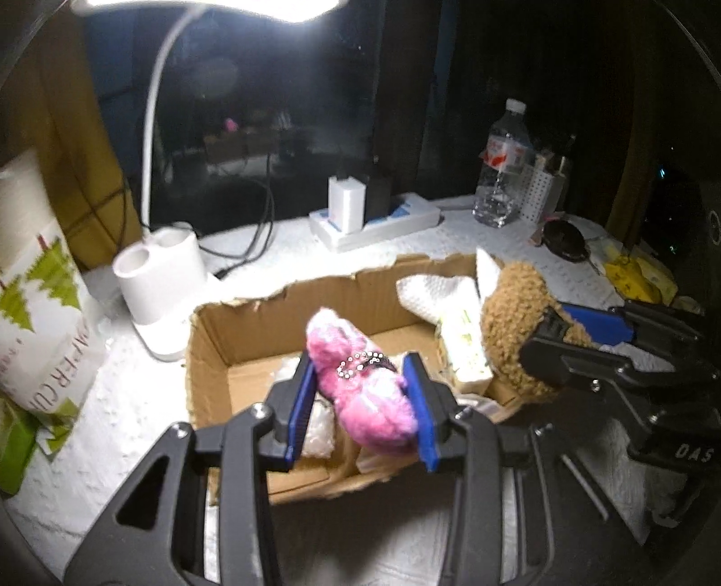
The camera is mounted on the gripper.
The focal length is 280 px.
Checking the spot at [508, 126] against the white paper towel at [442, 293], the farther from the camera turns out to be the spot at [508, 126].
Of the spot at [183, 175] and the brown curly plush toy at [514, 315], the one sitting further away is the spot at [183, 175].
The segment joining the white paper towel at [442, 293] and the pink plush toy at [365, 387] has a length of 6 inches.
The cardboard box at [211, 355] and the pink plush toy at [365, 387] differ in depth, and the closer of them is the pink plush toy.
Going straight from the cardboard box at [211, 355] to the brown curly plush toy at [514, 315] covers 7 inches.
The scene depth at the spot at [245, 369] is 8 inches.
